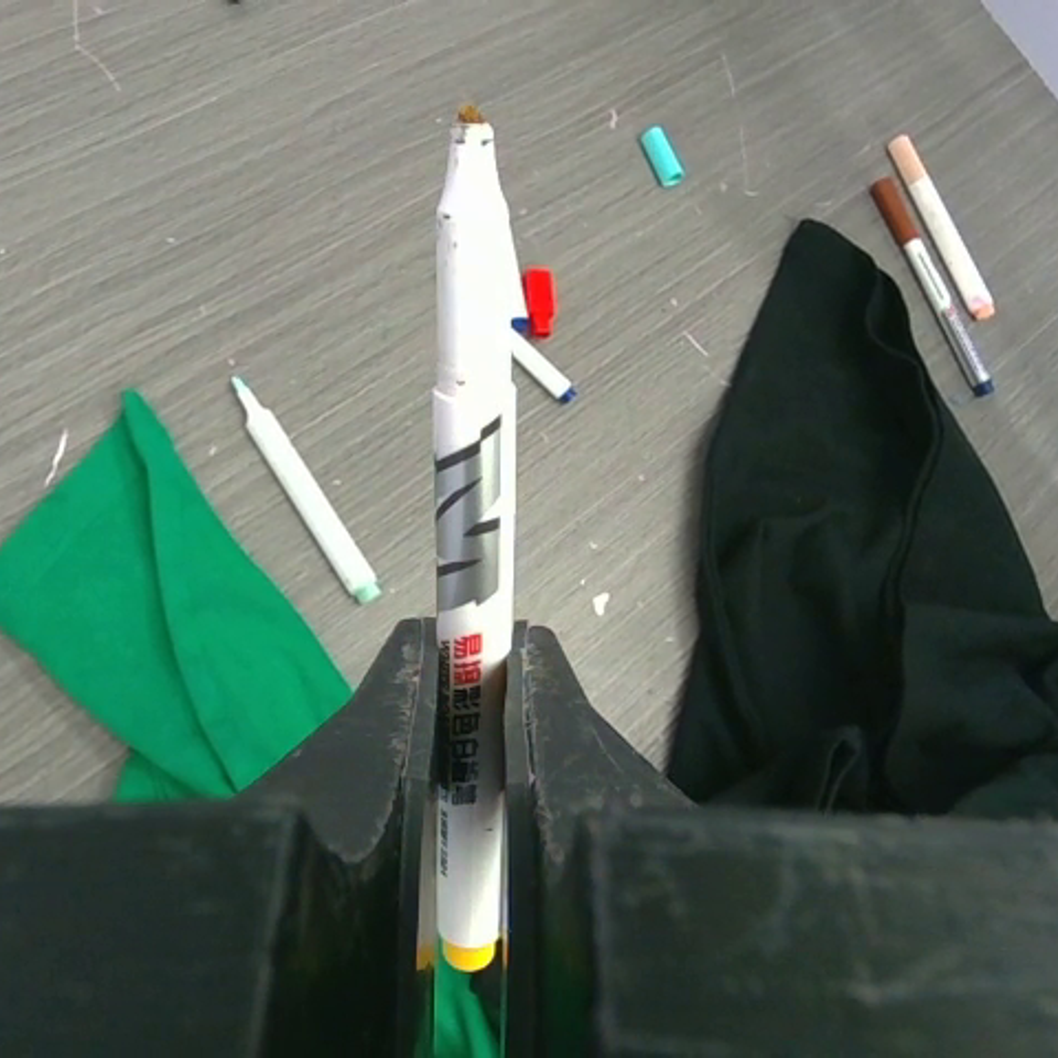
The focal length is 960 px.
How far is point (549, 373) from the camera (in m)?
0.452
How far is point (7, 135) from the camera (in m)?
0.412
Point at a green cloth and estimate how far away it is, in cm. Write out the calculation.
Pixel: (124, 589)
Edges: (57, 682), (241, 549)
Size in the image = √((241 - 57)² + (682 - 549)²) = 227 px
Real size ≈ 8.4 cm
Distance = focal length × real size / size in the image = 960 × 8.4 / 227 = 35.5 cm
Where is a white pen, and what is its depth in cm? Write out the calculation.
Pixel: (318, 516)
Edges: (232, 379), (371, 598)
Size in the image = √((371 - 232)² + (598 - 379)²) = 259 px
Real size ≈ 11.2 cm
Distance = focal length × real size / size in the image = 960 × 11.2 / 259 = 41.5 cm
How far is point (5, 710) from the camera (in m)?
0.351
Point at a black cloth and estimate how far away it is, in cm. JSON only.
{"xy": [895, 693], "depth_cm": 41.1}
